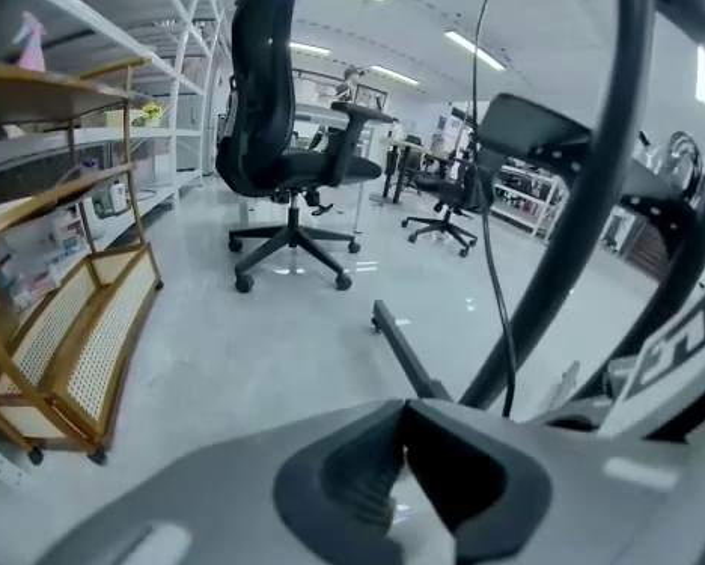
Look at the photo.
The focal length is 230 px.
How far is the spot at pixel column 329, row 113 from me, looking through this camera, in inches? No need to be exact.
Its depth is about 43 in.
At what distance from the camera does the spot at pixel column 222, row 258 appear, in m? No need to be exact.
Estimated at 1.05 m.
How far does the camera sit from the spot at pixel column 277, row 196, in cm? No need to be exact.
The spot at pixel column 277, row 196 sits about 89 cm away.
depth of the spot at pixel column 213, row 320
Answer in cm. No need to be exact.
That's 71 cm.
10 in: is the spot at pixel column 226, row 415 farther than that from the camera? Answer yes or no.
yes
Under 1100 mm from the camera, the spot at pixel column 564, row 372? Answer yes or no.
yes
